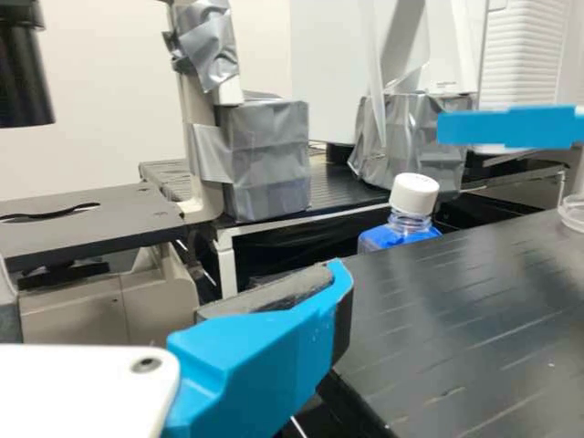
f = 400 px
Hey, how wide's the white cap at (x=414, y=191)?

~3.8 centimeters

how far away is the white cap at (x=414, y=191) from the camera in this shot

~35.5 centimeters

